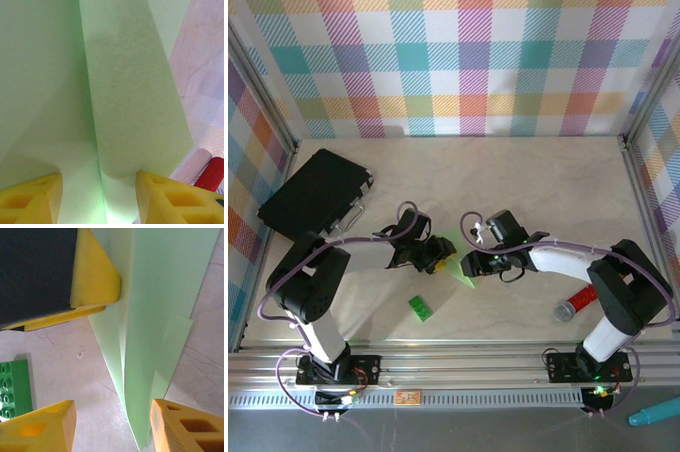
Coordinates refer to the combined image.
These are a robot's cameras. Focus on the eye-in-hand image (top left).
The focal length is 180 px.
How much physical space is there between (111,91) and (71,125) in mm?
24

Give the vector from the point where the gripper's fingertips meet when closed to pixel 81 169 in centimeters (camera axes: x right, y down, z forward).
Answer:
(-1.0, -0.3, 1.0)

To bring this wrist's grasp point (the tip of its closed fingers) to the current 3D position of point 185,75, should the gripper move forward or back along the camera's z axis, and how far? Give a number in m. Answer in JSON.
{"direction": "forward", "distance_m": 0.057}

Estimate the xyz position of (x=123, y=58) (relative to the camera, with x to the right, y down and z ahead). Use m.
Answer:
(0.004, -0.021, 0.075)

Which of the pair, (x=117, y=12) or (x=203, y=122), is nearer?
(x=117, y=12)

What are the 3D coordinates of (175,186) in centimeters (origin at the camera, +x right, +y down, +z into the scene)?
(2.5, 3.0, 7.6)

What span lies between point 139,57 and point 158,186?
0.174ft

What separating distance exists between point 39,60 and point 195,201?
0.07 meters

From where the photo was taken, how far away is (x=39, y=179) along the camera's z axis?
0.258 ft

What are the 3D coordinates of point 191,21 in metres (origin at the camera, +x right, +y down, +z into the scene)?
(0.051, -0.058, 0.122)

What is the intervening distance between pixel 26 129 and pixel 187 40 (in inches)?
4.64

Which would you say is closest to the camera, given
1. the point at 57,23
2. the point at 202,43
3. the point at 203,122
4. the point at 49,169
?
the point at 57,23

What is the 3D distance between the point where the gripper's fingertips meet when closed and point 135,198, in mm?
32

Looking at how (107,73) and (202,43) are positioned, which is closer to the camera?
(107,73)

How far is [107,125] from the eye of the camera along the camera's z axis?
0.282 ft

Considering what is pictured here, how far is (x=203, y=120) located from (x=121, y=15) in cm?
22.3

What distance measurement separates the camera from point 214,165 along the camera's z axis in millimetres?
436

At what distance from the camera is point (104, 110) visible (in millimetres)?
83

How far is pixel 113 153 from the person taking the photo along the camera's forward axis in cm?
9.2

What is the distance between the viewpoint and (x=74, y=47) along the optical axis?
67 millimetres

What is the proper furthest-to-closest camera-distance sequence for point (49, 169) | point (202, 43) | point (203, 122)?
point (203, 122) > point (202, 43) > point (49, 169)

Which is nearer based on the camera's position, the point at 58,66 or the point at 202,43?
the point at 58,66

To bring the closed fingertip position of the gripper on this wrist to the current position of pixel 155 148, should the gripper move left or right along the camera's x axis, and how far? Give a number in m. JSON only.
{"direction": "right", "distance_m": 0.030}

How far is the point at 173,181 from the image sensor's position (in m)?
0.08

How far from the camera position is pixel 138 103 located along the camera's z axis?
0.277 feet

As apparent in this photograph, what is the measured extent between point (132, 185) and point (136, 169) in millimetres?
12

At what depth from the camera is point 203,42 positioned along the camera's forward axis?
0.15 metres
